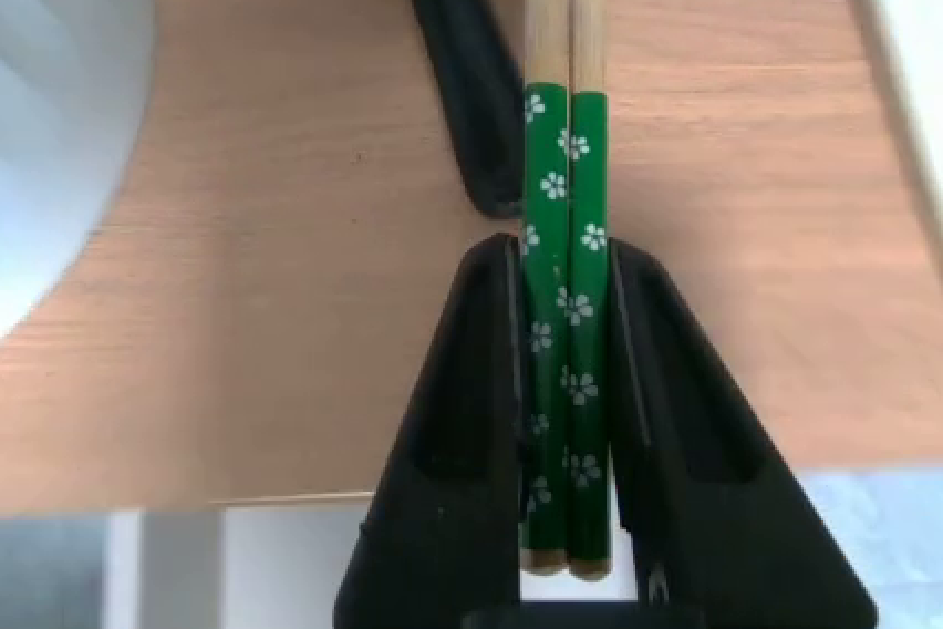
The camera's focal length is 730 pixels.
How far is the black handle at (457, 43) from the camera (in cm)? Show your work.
Physical size ~ 1.7 cm
Endpoints: (428, 53), (500, 29)
Size in pixels = sqrt((500 - 428)**2 + (53 - 29)**2) = 76 px
Depth = focal length * physical size / size in pixels = 730 * 1.7 / 76 = 16.3 cm
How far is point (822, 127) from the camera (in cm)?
17.1
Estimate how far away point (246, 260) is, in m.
0.162
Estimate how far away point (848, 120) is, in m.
0.171
